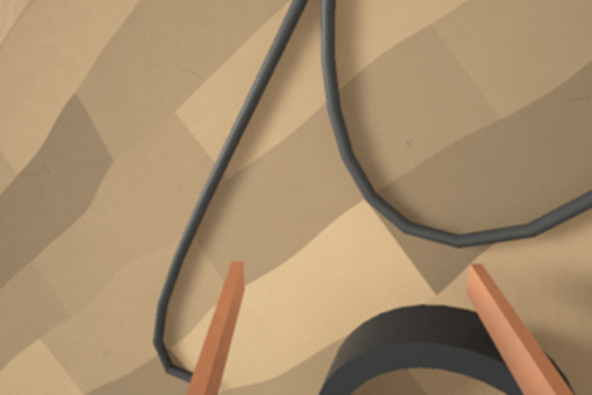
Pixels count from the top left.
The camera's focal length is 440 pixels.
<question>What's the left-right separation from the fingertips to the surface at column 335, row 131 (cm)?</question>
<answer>The left/right gap between the gripper fingers and the surface at column 335, row 131 measures 0.6 centimeters left.</answer>
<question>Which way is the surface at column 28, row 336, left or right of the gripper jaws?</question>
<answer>Relative to the end effector, the surface at column 28, row 336 falls on the left.</answer>
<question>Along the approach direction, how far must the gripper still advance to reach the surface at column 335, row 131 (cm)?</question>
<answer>Along the tool axis, the surface at column 335, row 131 sits beyond the tool tip by 2.7 centimeters.</answer>
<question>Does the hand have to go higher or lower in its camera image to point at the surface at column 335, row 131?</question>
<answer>To point straight at the surface at column 335, row 131, the robot's hand shifts in its camera picture up.</answer>
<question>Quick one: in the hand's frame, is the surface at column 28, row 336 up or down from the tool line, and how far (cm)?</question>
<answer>In the tool frame, the up-or-down offset from the tool line to the surface at column 28, row 336 is 9.0 centimeters down.</answer>
